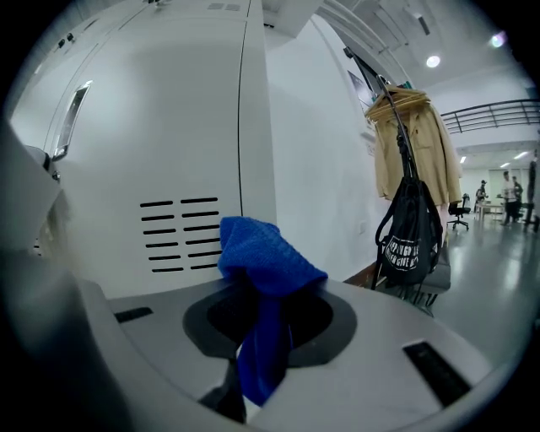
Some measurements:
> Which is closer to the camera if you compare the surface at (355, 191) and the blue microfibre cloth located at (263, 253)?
blue microfibre cloth located at (263, 253)
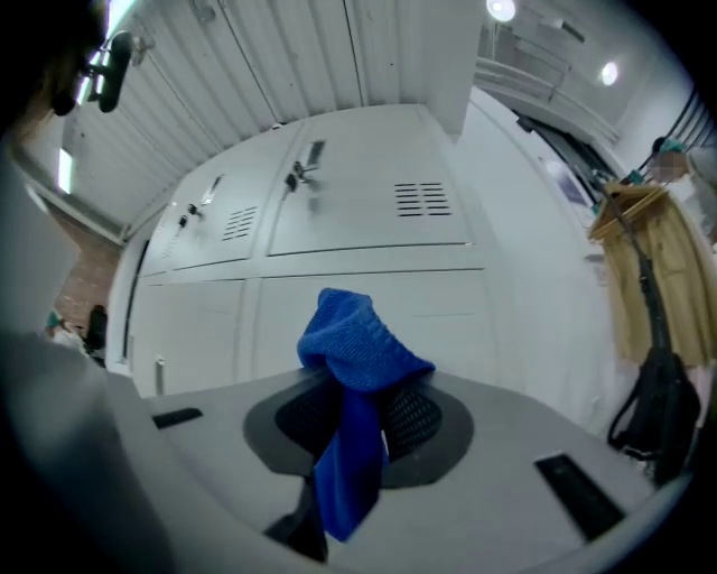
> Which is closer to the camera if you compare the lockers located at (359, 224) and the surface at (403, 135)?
lockers located at (359, 224)
